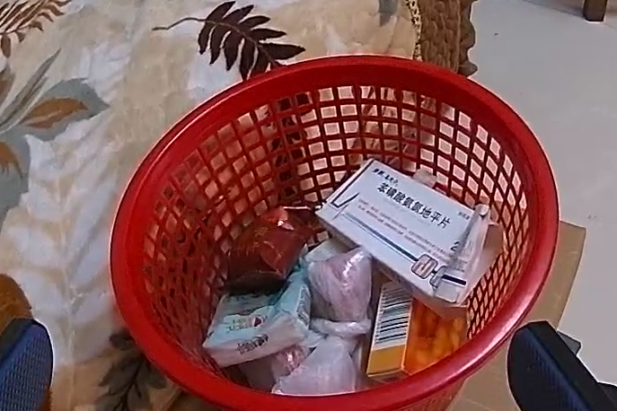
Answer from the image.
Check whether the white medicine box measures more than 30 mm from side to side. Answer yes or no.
yes

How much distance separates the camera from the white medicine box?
about 295 mm

